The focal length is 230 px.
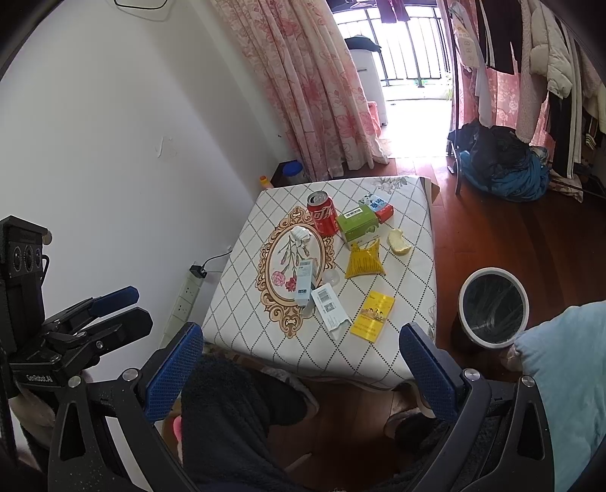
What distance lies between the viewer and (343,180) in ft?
2.41

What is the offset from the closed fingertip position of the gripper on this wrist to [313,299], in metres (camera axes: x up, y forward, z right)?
(-0.061, 0.375, 0.022)

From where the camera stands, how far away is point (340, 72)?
926 mm

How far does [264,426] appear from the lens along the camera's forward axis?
1.332ft

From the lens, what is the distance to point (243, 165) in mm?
1301

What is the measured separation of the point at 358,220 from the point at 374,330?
0.813 ft

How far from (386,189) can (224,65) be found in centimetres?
128.5

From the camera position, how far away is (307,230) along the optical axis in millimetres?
612

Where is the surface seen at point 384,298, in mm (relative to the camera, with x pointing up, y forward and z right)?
(-87, 449, 168)

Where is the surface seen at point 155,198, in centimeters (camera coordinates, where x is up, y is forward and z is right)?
(23.2, 78.1, -59.4)

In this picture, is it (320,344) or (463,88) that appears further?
(463,88)

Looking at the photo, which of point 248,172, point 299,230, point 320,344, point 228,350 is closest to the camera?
point 320,344

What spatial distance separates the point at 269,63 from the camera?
843 mm

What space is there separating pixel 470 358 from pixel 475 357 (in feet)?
0.07

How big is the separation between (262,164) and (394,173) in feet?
2.87

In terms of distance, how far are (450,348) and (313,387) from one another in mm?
541

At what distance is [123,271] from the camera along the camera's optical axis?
0.66 m

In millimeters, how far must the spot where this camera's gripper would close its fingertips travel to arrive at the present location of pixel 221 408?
338

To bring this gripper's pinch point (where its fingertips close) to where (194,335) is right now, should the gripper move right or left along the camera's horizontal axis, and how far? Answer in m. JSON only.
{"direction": "left", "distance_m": 0.054}

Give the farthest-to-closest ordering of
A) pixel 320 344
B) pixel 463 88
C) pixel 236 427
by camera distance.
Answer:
pixel 463 88 → pixel 320 344 → pixel 236 427

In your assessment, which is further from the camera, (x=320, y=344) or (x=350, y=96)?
(x=350, y=96)

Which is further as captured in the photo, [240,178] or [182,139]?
[240,178]

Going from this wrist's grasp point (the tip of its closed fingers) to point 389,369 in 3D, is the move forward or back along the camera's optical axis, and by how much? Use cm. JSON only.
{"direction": "forward", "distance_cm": 24.6}

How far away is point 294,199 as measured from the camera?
0.76 m

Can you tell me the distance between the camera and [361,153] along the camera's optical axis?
1.38 metres

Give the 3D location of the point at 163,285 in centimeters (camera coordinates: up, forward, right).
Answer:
(-12.1, 82.8, -57.1)

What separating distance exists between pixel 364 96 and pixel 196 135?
0.93 m
